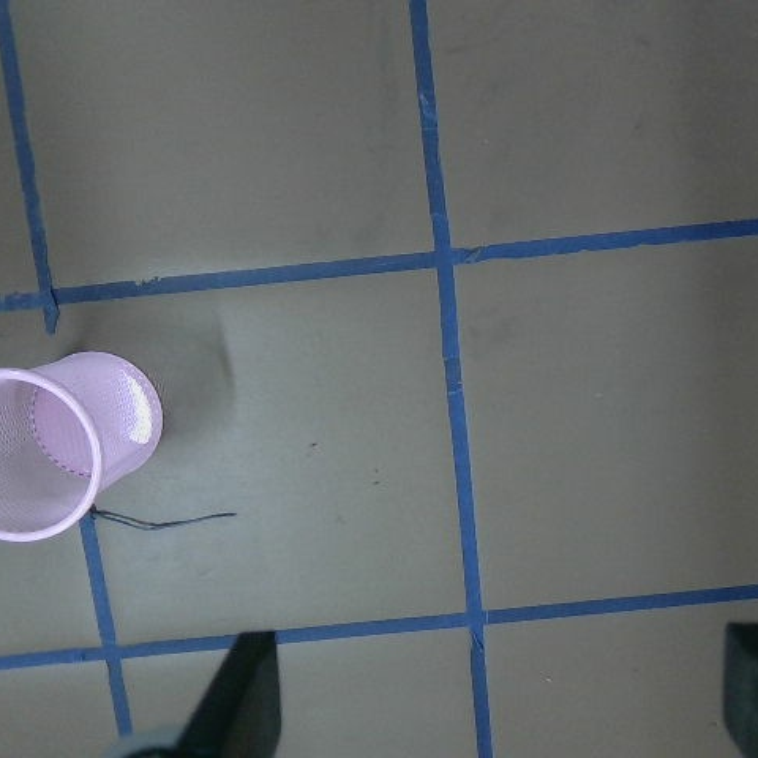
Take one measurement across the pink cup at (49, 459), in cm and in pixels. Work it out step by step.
True span: about 8.2 cm
Endpoints: (32, 370), (63, 529)
Span in the image = sqrt((63 - 32)^2 + (529 - 370)^2) = 162 px
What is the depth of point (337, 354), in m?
0.464
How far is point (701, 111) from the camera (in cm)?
44.3
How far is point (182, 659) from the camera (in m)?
0.498
